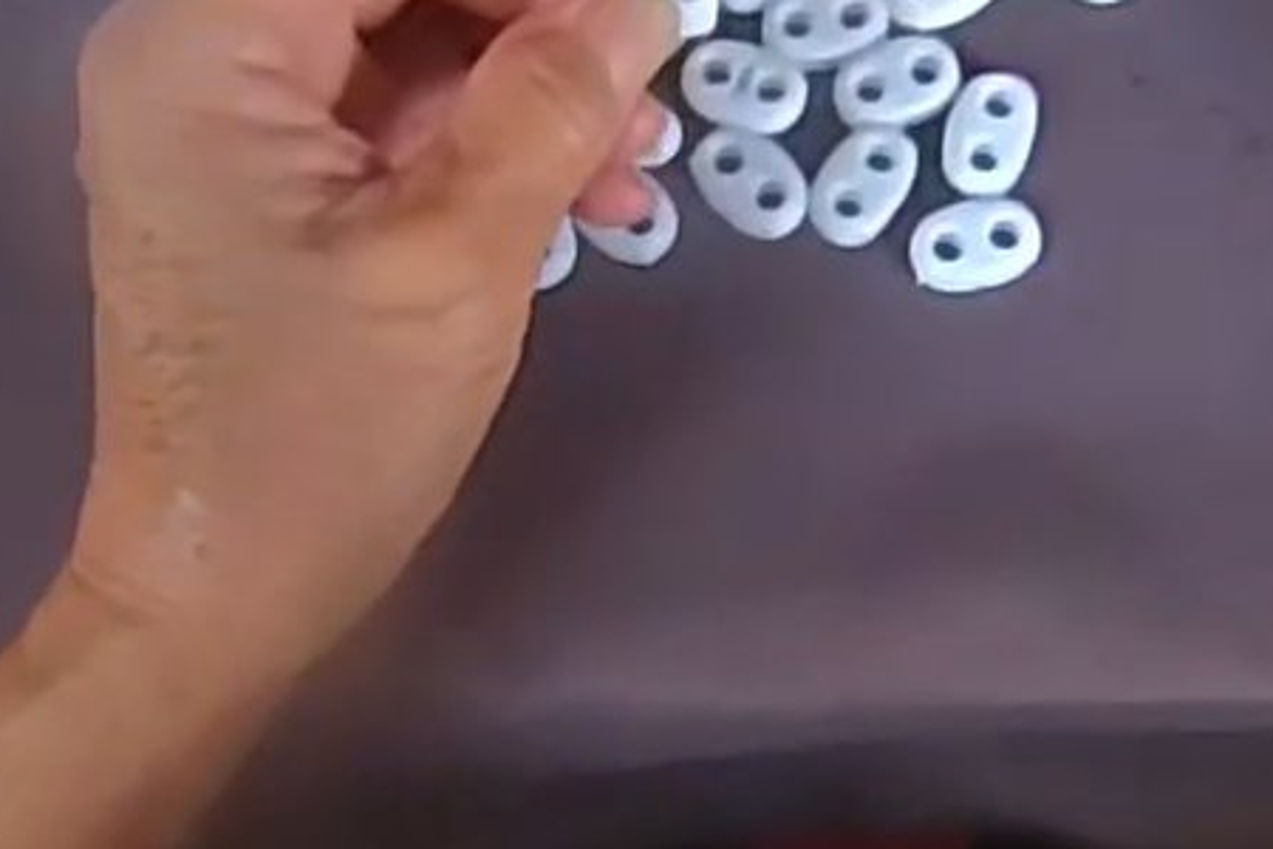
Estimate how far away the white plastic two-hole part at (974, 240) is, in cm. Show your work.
Opposite edges: (907, 246), (1043, 246)
Physical span: about 2.4 cm
Span in pixels = 1043 - 907 = 136 px
Focal length: about 1770 px
Depth = focal length * physical span / span in pixels = 1770 * 2.4 / 136 = 31.2 cm
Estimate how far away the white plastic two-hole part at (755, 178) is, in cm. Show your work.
Opposite edges: (691, 182), (807, 182)
Physical span: about 2.1 cm
Span in pixels = 807 - 691 = 116 px
Depth = focal length * physical span / span in pixels = 1770 * 2.1 / 116 = 32.0 cm
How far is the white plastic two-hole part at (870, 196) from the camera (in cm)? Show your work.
Opposite edges: (863, 129), (863, 249)
Physical span: about 2.1 cm
Span in pixels = 249 - 129 = 120 px
Depth = focal length * physical span / span in pixels = 1770 * 2.1 / 120 = 31.0 cm
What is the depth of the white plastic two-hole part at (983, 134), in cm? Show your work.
Opposite edges: (989, 72), (989, 196)
Physical span: about 2.2 cm
Span in pixels = 196 - 72 = 124 px
Depth = focal length * physical span / span in pixels = 1770 * 2.2 / 124 = 31.4 cm
